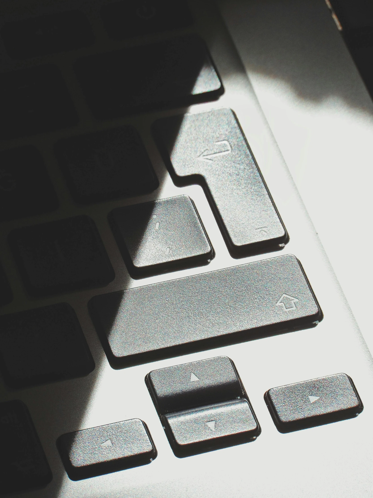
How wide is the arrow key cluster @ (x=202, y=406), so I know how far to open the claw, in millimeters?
19 mm.
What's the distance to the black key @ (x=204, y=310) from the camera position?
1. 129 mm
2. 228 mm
1.
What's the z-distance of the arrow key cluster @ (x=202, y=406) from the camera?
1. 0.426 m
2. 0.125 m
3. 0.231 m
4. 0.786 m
2.
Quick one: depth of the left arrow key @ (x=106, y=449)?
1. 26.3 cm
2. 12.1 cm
2.
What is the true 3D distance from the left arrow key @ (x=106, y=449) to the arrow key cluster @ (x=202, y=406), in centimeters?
1.7 cm.
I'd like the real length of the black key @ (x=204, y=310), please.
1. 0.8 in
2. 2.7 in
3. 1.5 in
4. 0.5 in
3.
